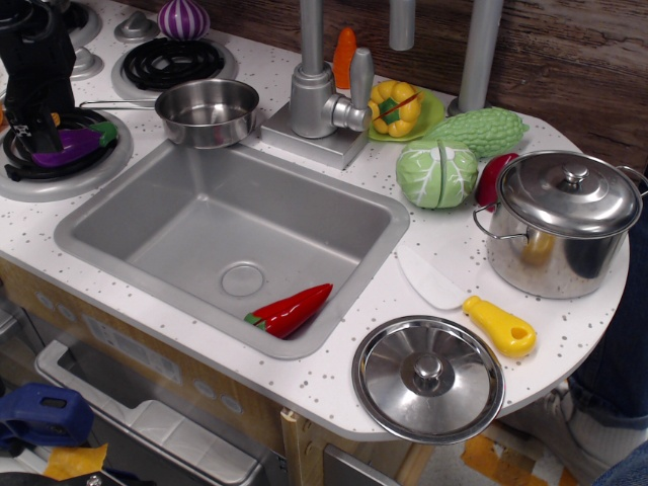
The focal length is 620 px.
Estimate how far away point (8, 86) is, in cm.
46.5
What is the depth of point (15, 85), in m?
0.466
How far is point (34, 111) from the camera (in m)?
0.468
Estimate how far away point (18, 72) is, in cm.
47.0
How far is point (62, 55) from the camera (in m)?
0.464
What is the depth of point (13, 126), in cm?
47.4
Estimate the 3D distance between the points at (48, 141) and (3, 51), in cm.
7.5
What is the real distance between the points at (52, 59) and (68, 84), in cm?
6.9
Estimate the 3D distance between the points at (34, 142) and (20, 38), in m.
0.085
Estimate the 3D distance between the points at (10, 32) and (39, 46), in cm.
2.0
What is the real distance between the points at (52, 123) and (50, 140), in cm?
1.4
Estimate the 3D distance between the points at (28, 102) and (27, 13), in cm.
6.5
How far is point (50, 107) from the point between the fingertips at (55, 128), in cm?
3.0
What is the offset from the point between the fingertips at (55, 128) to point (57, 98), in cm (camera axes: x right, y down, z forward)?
-0.3, -2.8, 1.0
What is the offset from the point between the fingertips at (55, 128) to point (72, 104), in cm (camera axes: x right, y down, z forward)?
0.8, -2.4, 1.6
